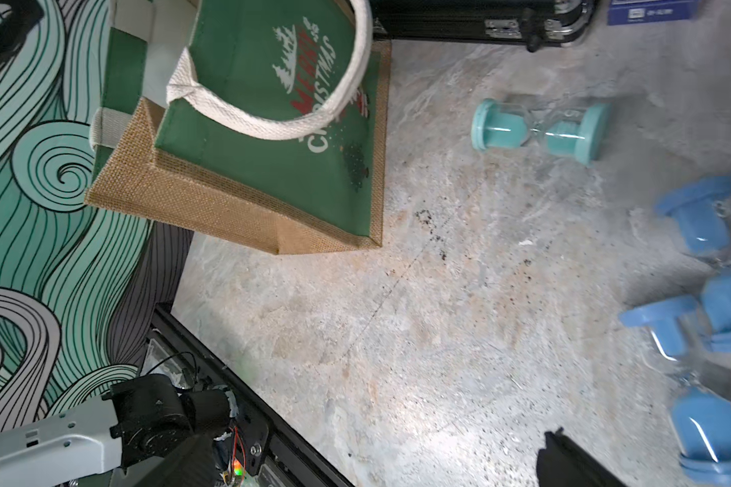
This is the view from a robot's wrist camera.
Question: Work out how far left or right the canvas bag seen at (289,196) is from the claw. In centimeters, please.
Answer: Laterally, the canvas bag seen at (289,196) lies away from the gripper tips by 7.1 cm to the left.

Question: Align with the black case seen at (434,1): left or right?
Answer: To bring the tool in line with the black case seen at (434,1), nudge it right.

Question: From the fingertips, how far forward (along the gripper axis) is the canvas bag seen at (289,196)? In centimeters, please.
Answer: Counting only the direction the gripper points, the canvas bag seen at (289,196) is ahead of the jaw tips by 23.3 cm.

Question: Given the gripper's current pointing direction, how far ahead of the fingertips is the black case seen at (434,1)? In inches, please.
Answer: Counting only the direction the gripper points, the black case seen at (434,1) is ahead of the jaw tips by 13.8 in.

